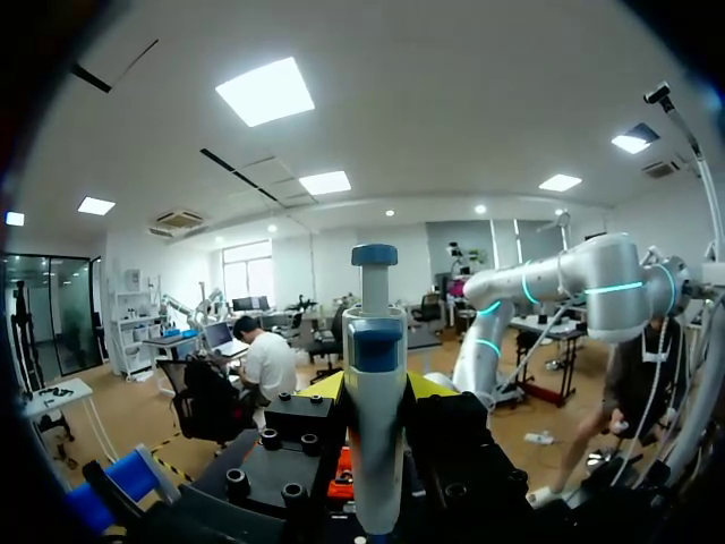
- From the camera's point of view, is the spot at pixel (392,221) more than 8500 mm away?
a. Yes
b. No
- b
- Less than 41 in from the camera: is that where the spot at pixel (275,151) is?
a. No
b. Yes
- a
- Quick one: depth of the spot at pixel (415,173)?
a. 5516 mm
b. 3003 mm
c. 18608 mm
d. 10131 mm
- b
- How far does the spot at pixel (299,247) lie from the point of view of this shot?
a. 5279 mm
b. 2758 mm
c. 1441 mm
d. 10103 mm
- a
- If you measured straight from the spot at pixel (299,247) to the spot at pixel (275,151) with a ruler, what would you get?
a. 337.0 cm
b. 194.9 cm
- a
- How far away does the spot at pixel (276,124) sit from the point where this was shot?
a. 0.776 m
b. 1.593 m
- b
